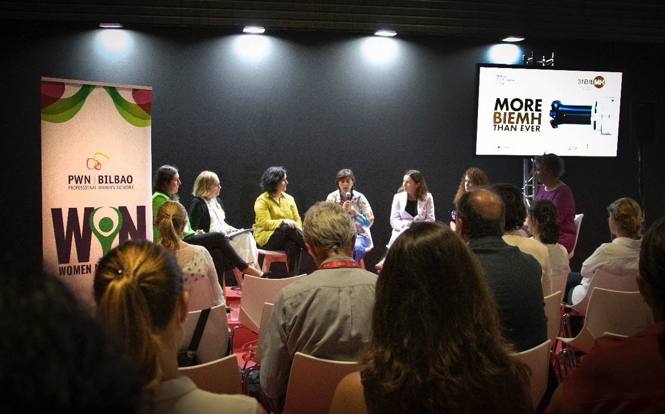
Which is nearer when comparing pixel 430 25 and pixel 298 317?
pixel 298 317

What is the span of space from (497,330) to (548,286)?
1946 millimetres

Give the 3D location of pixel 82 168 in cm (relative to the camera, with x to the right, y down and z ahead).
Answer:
(-184, -28, 391)

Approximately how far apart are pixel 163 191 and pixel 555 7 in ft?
17.7

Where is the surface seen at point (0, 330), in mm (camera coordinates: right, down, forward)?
(-259, 96, 415)

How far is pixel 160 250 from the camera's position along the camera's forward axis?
1.34 meters

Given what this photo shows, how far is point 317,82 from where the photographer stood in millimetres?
6844

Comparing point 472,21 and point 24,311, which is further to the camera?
point 472,21

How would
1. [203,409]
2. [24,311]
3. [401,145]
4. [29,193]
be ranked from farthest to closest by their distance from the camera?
[401,145] → [29,193] → [203,409] → [24,311]

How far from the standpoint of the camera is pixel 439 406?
1.16 meters

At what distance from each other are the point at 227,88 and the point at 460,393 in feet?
19.6

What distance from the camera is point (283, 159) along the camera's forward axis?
6.86 meters

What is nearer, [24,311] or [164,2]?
[24,311]

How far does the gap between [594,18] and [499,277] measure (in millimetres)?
6149

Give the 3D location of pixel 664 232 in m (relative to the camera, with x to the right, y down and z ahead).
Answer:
(0.77, 0.06, 1.22)

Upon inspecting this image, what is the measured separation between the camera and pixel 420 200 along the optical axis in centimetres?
653

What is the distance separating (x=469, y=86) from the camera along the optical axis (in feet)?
23.9

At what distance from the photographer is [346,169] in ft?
22.1

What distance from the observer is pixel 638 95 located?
7703 millimetres

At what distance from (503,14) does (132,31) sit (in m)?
4.63

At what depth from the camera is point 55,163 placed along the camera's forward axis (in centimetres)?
383

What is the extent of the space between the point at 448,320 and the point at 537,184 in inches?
238

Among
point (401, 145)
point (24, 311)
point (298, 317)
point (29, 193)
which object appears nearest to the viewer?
point (24, 311)
